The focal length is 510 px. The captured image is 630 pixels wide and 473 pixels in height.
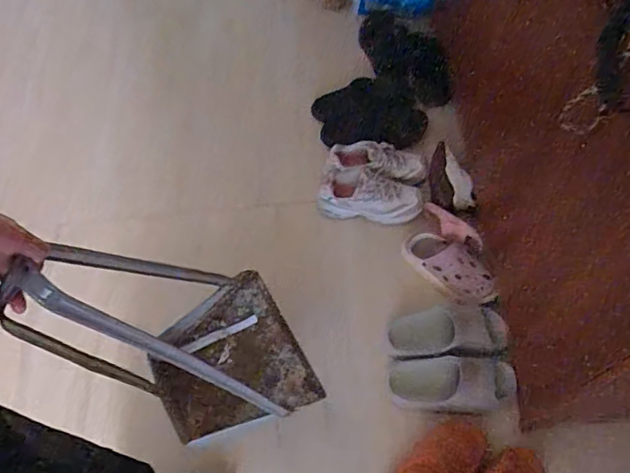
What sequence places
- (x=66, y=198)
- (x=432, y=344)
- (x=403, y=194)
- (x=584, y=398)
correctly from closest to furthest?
(x=584, y=398), (x=432, y=344), (x=403, y=194), (x=66, y=198)

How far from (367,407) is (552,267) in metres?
0.486

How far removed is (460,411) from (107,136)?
1.144 metres

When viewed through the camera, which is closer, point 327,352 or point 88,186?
point 327,352

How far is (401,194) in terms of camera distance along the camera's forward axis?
120.0 cm

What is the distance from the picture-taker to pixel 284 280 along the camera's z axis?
4.296 ft

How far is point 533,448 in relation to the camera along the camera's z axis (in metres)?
0.934

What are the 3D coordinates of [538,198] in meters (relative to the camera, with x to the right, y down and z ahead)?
(0.486, -0.082, 1.092)

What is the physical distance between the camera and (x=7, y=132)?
4.631 feet

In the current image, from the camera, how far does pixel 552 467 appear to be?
913 millimetres

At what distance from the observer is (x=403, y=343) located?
1090 mm

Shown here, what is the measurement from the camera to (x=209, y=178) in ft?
4.631

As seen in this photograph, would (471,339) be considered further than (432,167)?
No

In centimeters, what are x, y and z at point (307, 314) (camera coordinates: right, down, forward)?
(-1.7, 18.7, 123.1)

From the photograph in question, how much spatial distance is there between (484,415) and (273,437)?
1.388 feet

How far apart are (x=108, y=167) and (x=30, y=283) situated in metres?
0.954

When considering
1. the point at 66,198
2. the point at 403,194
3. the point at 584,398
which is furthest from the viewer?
the point at 66,198

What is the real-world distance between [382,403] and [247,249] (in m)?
0.562

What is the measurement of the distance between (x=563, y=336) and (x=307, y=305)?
1.878 ft

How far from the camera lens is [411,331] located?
1.095 metres

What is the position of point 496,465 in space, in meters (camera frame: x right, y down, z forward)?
(0.342, 0.429, 0.940)

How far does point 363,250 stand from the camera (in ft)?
4.047
